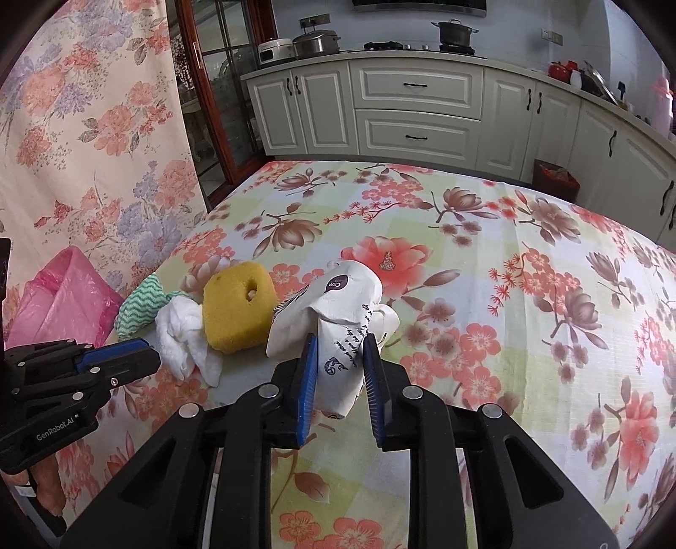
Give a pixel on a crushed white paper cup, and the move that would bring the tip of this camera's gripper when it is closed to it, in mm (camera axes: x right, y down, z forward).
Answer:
(334, 313), offset (-4, -21, -8)

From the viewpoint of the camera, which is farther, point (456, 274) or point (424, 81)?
point (424, 81)

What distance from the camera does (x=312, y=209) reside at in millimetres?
284

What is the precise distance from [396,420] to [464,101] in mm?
1509

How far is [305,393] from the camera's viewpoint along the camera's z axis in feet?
0.26

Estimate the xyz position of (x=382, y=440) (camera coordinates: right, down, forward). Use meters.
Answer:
(0.013, 0.047, 0.065)

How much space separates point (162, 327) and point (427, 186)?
1.007ft

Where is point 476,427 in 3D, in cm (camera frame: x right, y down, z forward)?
(4.2, 4.5, 6.2)

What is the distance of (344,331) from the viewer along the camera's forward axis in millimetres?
117

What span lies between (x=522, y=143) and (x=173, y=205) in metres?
1.60

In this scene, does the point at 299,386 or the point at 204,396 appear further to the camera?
the point at 204,396

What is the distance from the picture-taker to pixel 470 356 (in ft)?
0.50

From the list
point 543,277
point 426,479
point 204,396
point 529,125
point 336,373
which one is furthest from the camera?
point 529,125

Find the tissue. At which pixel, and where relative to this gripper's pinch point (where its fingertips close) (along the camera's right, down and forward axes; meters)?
[182,334], offset (-0.113, 0.003, 0.029)

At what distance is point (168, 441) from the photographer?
0.166 feet

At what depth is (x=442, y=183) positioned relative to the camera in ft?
0.95

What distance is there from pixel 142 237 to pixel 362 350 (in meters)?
0.59

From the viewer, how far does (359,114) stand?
1.32m

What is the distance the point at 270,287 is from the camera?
0.582ft
